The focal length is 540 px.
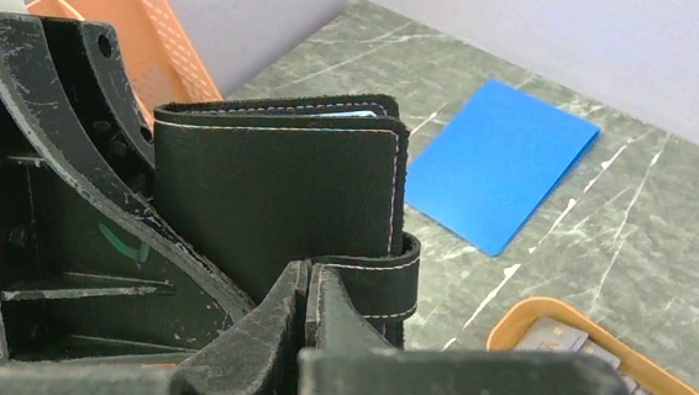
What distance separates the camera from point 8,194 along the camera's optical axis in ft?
0.48

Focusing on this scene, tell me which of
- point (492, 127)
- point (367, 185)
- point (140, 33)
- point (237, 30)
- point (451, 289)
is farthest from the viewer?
point (237, 30)

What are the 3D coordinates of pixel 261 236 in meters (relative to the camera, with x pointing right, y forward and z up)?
(-0.026, 0.155, -0.011)

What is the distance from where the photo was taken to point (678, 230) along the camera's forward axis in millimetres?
595

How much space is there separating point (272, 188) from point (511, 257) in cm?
50.0

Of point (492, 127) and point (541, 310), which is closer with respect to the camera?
point (541, 310)

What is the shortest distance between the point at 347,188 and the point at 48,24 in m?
0.10

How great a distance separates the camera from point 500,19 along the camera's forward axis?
76.5 centimetres

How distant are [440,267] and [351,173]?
0.48m

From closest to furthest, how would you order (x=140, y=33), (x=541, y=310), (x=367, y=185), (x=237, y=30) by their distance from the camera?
(x=367, y=185)
(x=541, y=310)
(x=140, y=33)
(x=237, y=30)

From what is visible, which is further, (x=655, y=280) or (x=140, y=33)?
(x=140, y=33)

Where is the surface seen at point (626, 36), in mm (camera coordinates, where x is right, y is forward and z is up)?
(328, 647, 191)

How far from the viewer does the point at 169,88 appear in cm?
70.5

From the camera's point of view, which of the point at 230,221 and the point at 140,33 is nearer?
the point at 230,221

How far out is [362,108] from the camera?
0.519 ft

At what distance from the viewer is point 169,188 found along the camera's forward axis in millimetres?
156

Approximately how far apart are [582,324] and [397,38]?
0.53m

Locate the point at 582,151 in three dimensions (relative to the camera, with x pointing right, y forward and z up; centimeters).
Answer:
(28.6, 66.9, 5.7)

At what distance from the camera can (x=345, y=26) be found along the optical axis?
0.90 meters

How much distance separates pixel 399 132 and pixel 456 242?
0.49m

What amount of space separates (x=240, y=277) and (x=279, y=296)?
0.142 feet

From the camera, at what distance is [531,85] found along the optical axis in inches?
29.97

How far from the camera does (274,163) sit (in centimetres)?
14.9
